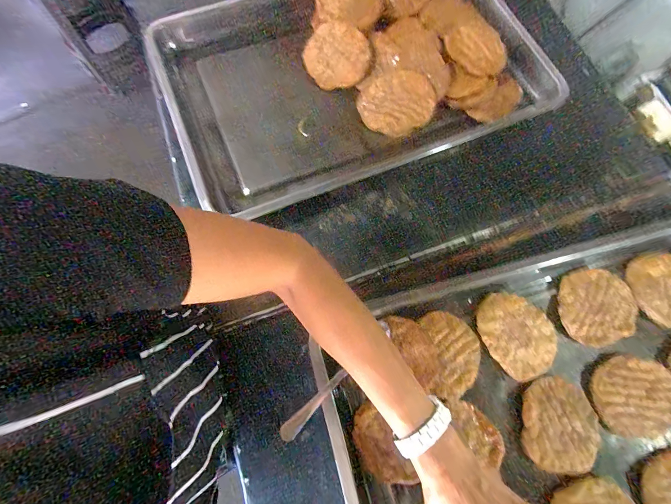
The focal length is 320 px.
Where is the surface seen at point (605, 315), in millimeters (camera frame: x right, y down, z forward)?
(368, 87, 434)

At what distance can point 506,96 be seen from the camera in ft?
1.703

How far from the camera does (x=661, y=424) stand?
399 mm

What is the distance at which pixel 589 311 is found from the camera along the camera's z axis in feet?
1.427

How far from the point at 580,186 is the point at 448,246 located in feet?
0.804

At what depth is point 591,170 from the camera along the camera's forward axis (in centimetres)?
52.3

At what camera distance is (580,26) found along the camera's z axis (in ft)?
5.217

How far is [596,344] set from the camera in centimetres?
42.5

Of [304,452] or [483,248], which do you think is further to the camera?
[483,248]

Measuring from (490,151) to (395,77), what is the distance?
0.185 meters

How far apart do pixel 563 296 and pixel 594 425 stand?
161 millimetres

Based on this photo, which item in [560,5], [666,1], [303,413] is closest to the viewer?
[303,413]

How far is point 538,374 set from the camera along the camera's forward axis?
41.5 cm

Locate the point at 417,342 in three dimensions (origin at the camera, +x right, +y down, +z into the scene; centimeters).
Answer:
(10.5, 11.5, 40.4)

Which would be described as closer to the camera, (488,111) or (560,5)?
(488,111)

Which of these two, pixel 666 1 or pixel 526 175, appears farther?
pixel 666 1

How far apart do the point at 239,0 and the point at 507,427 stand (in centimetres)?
76.7

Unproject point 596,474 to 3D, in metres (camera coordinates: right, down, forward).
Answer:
(0.311, 0.264, 0.377)

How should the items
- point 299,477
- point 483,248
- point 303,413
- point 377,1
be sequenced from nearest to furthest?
point 303,413 → point 299,477 → point 483,248 → point 377,1

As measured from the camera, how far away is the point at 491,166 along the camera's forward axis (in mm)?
486

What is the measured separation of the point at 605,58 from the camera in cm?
155.6

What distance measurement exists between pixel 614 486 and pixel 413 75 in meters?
0.604

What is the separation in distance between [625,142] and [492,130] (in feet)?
0.875
